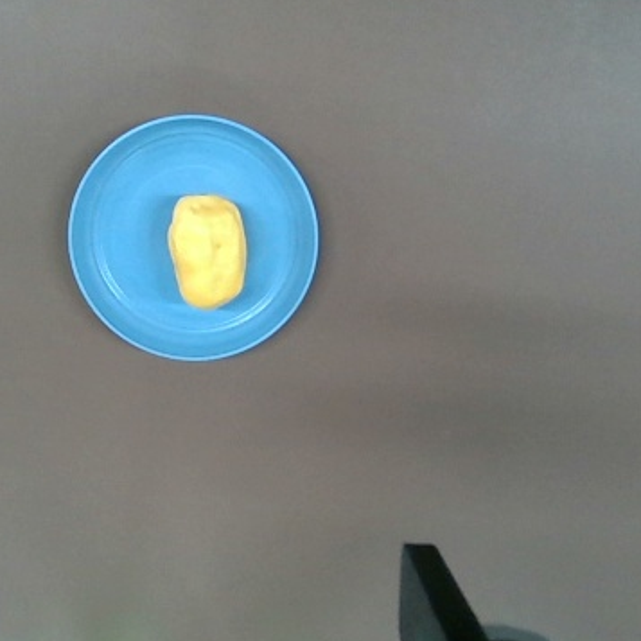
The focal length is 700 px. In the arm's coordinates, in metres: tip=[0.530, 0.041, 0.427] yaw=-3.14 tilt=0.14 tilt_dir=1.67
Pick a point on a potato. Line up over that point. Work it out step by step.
Potato: at (205, 232)
Spot straight below the gripper: (222, 258)
Gap right in the image ≈ -0.012 m
Gap up in the image ≈ 0.019 m
Image right, in the arm's axes = (cos(yaw), sin(yaw)) = (cos(-3.14), sin(-3.14)) = (-1.000, -0.002)
Image up, in the arm's axes = (-sin(yaw), cos(yaw)) = (0.002, -1.000)
Move = gap right · image right + gap up · image up = -0.012 · (-1.000, -0.002) + 0.019 · (0.002, -1.000) = (0.012, -0.019) m
New position = tip + move = (0.530, 0.041) + (0.012, -0.019) = (0.542, 0.022) m
Length of the move = √(0.012² + (-0.019)²) = 0.022 m
Already lined up (within 0.02 m)? 0.022 ≥ 0.02, so no
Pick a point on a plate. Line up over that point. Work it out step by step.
Plate: at (182, 155)
Spot straight below the gripper: (222, 258)
Gap right in the image ≈ -0.031 m
Gap up in the image ≈ 0.076 m
Image right, in the arm's axes = (cos(yaw), sin(yaw)) = (cos(-3.14), sin(-3.14)) = (-1.000, -0.002)
Image up, in the arm's axes = (-sin(yaw), cos(yaw)) = (0.002, -1.000)
Move = gap right · image right + gap up · image up = -0.031 · (-1.000, -0.002) + 0.076 · (0.002, -1.000) = (0.031, -0.076) m
New position = tip + move = (0.530, 0.041) + (0.031, -0.076) = (0.561, -0.035) m
Length of the move = √(0.031² + (-0.076)²) = 0.082 m
Already lined up (within 0.02 m)? 0.082 ≥ 0.02, so no
